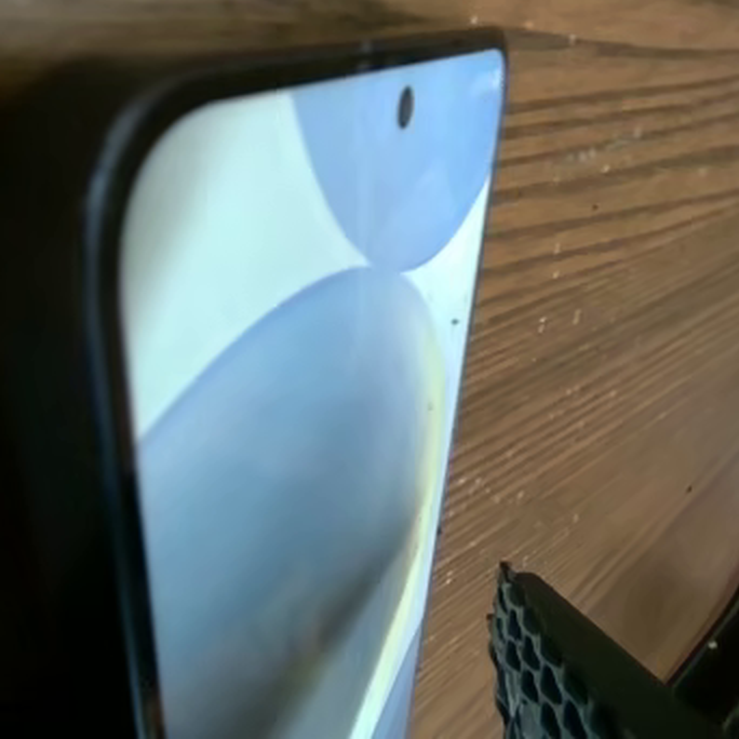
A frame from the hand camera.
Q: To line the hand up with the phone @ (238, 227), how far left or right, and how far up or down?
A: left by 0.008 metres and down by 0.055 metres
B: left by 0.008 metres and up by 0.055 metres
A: B
